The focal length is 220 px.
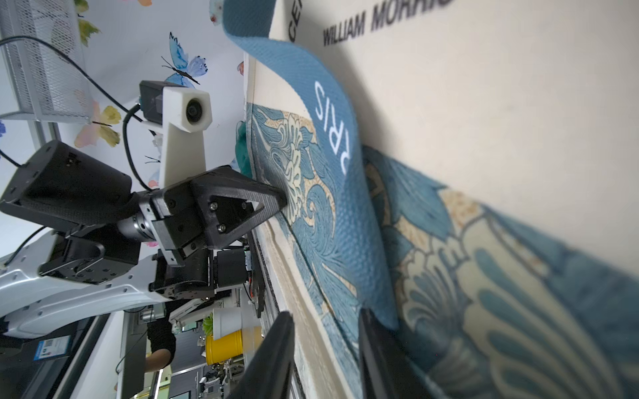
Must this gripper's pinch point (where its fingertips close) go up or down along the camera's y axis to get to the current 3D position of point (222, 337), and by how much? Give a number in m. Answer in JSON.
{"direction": "down", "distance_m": 0.401}

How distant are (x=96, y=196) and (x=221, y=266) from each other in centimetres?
23.2

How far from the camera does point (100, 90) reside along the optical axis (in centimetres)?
50.1

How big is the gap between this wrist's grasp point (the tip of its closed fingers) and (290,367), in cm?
1.9

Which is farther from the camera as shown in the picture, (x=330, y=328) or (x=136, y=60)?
(x=136, y=60)

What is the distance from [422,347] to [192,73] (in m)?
0.692

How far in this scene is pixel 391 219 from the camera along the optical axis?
71 millimetres

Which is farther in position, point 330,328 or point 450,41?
point 330,328

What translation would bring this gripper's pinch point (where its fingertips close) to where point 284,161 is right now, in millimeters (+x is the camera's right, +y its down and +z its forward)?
(-28, -76, 70)

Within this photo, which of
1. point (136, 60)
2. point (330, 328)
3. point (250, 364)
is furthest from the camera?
point (136, 60)

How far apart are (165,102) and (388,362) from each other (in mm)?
204

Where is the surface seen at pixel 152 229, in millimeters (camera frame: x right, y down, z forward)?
(-138, 24, 182)

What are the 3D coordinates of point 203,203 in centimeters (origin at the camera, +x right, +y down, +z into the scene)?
(-9.8, 0.4, 18.6)

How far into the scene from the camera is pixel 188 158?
0.207 m

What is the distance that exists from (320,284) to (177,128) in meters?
0.169

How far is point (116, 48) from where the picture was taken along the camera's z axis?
49.1 centimetres

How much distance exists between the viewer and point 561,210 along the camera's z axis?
34 mm

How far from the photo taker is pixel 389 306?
0.239ft

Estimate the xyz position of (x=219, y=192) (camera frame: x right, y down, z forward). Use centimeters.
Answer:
(-8.2, -0.5, 18.2)

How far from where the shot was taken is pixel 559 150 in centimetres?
3.3

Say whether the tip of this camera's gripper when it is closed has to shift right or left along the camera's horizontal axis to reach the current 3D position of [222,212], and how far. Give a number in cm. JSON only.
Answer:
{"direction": "left", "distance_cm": 8.7}

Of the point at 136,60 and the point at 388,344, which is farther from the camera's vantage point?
the point at 136,60

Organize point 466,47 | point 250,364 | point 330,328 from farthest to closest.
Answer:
point 330,328
point 250,364
point 466,47

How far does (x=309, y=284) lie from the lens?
14.6 centimetres

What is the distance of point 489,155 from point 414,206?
2.3cm

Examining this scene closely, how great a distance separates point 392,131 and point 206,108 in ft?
0.626

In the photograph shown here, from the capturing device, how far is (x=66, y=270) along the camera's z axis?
0.215 meters
